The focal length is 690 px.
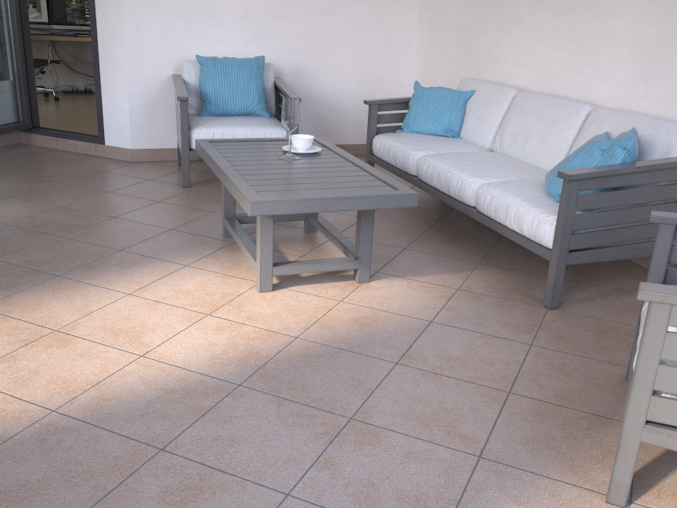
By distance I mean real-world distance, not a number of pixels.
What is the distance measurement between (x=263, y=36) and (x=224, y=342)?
3.34 m

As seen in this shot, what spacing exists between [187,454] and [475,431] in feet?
2.78

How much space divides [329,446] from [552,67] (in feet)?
9.78

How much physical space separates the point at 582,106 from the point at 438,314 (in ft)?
4.97

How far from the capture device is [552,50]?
161 inches

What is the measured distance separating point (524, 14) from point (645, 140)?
5.02ft

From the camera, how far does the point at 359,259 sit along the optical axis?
3.11 metres

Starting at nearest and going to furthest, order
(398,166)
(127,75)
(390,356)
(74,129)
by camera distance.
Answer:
(390,356)
(398,166)
(127,75)
(74,129)

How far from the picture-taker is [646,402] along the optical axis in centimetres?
168

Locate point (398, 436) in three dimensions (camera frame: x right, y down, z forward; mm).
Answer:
(178, 537, 2038)

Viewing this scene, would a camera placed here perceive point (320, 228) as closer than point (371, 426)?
No

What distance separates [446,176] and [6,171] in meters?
3.07

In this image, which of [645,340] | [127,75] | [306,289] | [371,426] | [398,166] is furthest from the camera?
[127,75]

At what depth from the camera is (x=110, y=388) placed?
7.25 feet

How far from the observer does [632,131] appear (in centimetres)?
319

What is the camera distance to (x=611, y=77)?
366 centimetres

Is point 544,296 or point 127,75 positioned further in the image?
point 127,75

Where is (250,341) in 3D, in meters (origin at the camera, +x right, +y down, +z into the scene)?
(-0.32, 0.32, 2.56)

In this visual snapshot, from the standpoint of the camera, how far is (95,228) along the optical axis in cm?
371

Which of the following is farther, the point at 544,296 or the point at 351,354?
the point at 544,296

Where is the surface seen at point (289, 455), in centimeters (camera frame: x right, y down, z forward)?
(-14, 56, 193)

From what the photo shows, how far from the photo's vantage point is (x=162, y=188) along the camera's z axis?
15.0ft

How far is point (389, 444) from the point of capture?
6.56ft
